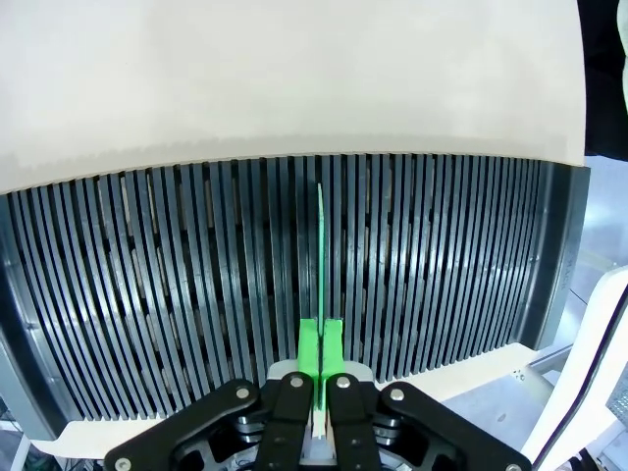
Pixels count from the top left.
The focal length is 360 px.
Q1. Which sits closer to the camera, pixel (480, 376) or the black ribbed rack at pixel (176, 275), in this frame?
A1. Looks like the black ribbed rack at pixel (176, 275).

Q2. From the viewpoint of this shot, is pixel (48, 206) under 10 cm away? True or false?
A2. False

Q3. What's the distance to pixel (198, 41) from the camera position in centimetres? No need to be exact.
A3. 18 cm, roughly.

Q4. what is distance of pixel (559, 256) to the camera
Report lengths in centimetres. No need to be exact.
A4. The depth is 26 cm.

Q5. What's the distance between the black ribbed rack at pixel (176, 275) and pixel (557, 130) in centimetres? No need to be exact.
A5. I get 35 cm.

